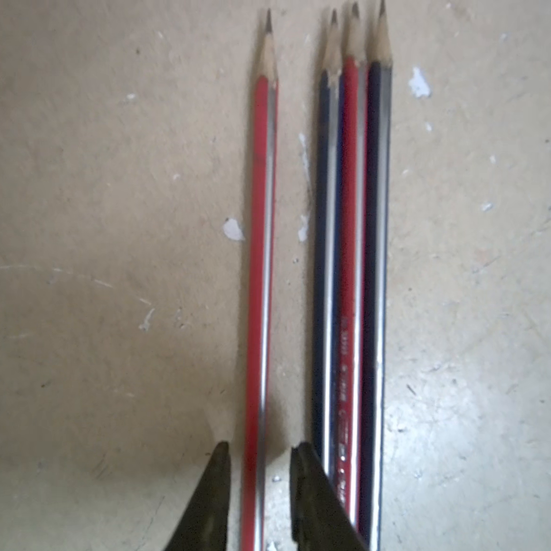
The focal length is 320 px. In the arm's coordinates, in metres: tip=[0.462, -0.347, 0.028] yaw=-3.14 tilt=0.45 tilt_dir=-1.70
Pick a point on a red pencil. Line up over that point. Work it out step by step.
Red pencil: pixel (266, 84)
Spot straight below the gripper: (261, 450)
Error right in the image ≈ 0.002 m
Error up in the image ≈ 0.106 m
Image right, in the arm's axes = (cos(yaw), sin(yaw)) = (cos(-3.14), sin(-3.14)) = (-1.000, -0.002)
Image up, in the arm's axes = (-sin(yaw), cos(yaw)) = (0.002, -1.000)
Move = error right × image right + error up × image up = 0.002 × (-1.000, -0.002) + 0.106 × (0.002, -1.000) = (-0.002, -0.106) m
Goal = tip + move = (0.462, -0.347) + (-0.002, -0.106) = (0.460, -0.453) m
Length of the move = √((-0.002)² + (-0.106)²) = 0.106 m
Lined up to begin with (within 0.02 m)? 0.106 ≥ 0.02, so no
